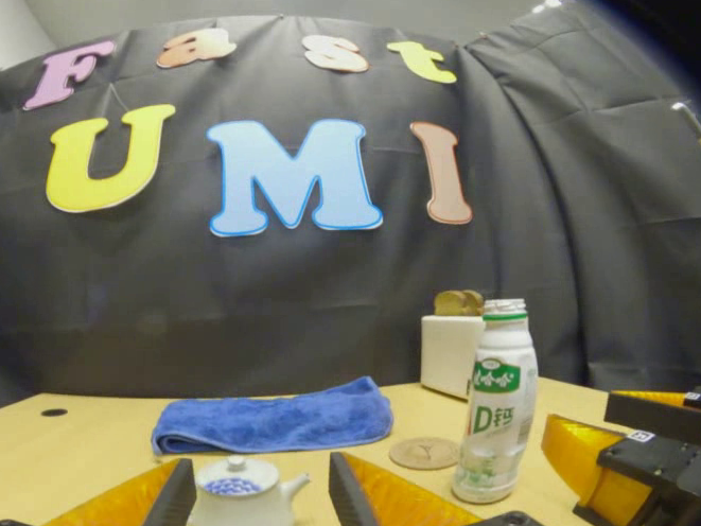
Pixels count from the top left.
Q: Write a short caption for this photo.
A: A robot gripper reaches toward a little teapot on a table beneath colorful letters on a black backdrop.
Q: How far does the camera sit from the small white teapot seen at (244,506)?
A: 15.1 centimeters
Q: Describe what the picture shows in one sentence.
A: A light wooden-looking table holds a white teapot, a blue towel, a round coaster, a white bottle and a toaster with bread, in front of a black backdrop with letters spelling "Fast UMI".
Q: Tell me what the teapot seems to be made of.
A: Glazed ceramic or porcelain
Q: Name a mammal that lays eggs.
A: The platypus is a mammal that lays eggs.
